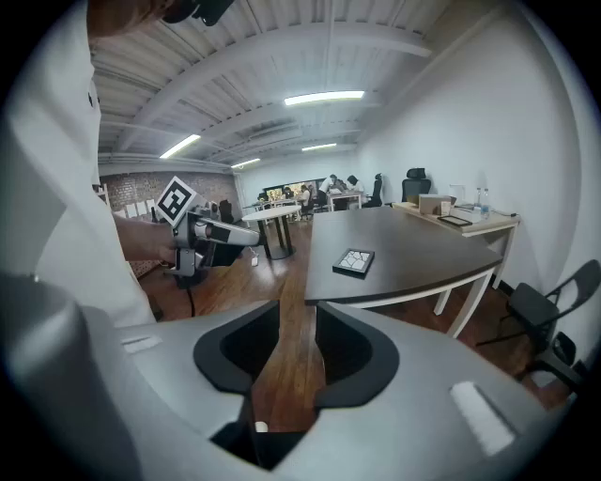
the point at (362, 162) camera depth ... 3.9 meters
greater camera distance (the point at (415, 207), the point at (404, 238)) ... the point at (415, 207)
lens-to-point at (316, 247) distance ... 0.6 meters
the point at (295, 162) distance to camera ... 4.6 meters
the point at (268, 151) / the point at (362, 162) distance ... 3.2 meters
